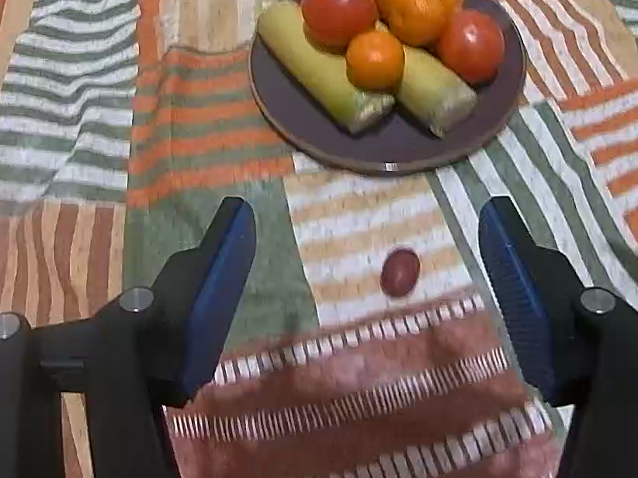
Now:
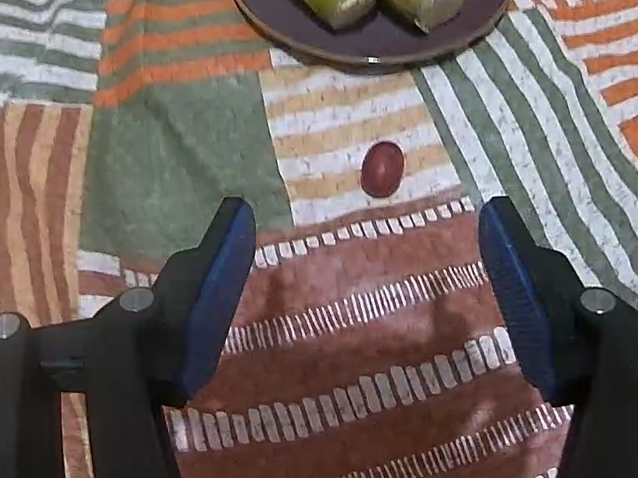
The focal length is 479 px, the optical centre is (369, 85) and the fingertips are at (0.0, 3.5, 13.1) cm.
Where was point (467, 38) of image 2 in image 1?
[480, 139]
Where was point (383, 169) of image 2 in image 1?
[400, 275]
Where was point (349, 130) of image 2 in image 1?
[369, 236]
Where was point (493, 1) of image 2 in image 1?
[504, 98]
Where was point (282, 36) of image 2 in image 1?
[304, 143]
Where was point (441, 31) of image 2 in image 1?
[455, 133]
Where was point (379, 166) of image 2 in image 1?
[397, 273]
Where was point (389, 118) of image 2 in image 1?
[405, 223]
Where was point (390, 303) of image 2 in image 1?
[407, 396]
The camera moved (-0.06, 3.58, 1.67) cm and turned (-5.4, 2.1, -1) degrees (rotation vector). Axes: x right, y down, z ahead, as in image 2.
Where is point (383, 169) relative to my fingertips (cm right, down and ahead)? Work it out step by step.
In image 1: (400, 275)
Lens distortion: too large to triangulate
Estimated depth ≈ 22.2 cm
Right of the camera = (x - centre x) * depth / focal length = (383 - 369) * 22.2 / 479 = 0.6 cm
Down from the camera = (y - centre y) * depth / focal length = (169 - 85) * 22.2 / 479 = 3.9 cm
Offset = (right, down, depth) - fingertips = (0.6, 3.9, 22.2) - (0.0, 3.5, 13.1) = (0.6, 0.4, 9.1) cm
Between the fingers? no
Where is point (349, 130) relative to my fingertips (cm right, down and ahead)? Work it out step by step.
In image 1: (369, 236)
Lens distortion: too large to triangulate
Estimated depth ≈ 24.7 cm
Right of the camera = (x - centre x) * depth / focal length = (349 - 369) * 24.7 / 479 = -1.0 cm
Down from the camera = (y - centre y) * depth / focal length = (130 - 85) * 24.7 / 479 = 2.3 cm
Offset = (right, down, depth) - fingertips = (-1.0, 2.3, 24.7) - (0.0, 3.5, 13.1) = (-1.0, -1.2, 11.6) cm
Between the fingers? no
